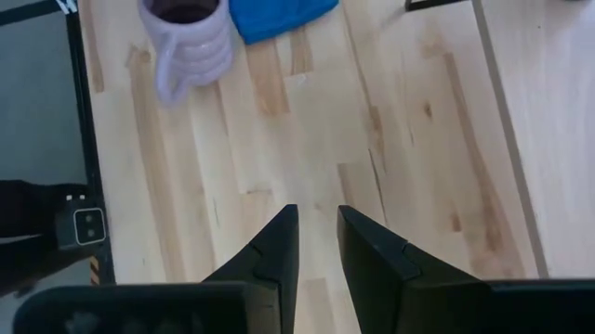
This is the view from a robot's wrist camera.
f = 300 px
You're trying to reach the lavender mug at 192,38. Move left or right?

Left

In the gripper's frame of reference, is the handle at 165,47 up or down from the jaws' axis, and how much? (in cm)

Up by 6.1 cm

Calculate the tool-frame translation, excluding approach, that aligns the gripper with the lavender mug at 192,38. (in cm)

Left by 11.4 cm, then up by 7.0 cm

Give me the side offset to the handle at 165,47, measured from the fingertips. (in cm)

Left by 13.9 cm

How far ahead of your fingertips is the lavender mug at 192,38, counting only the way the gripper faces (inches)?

Roughly 9.1 in

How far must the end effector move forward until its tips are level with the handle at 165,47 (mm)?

Roughly 222 mm

